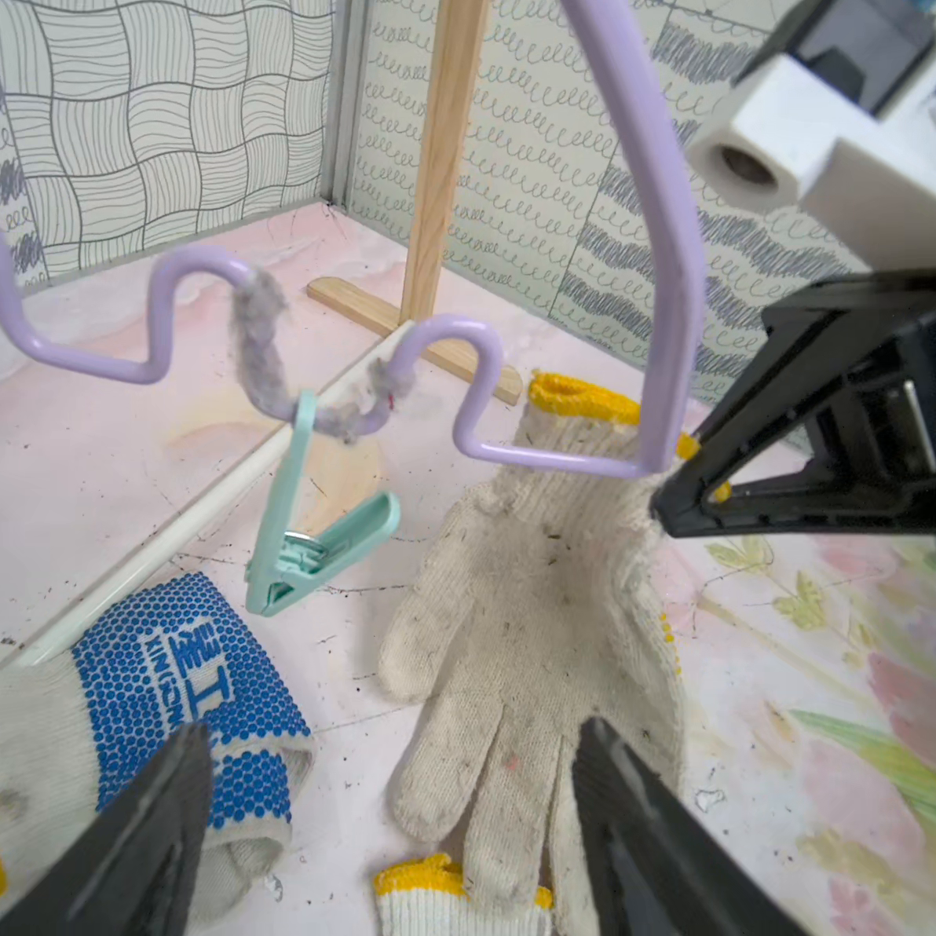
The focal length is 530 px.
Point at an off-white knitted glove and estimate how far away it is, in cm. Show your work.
Position in the image: (524, 633)
Opposite edges: (425, 712), (679, 688)
Apparent size = sqrt((679 - 425)^2 + (712 - 688)^2) = 255 px
Physical size: about 11.2 cm
Depth = focal length * physical size / apparent size = 530 * 11.2 / 255 = 23.3 cm
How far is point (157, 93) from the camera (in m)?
0.480
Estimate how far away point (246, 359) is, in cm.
10.4
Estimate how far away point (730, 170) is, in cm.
16.4
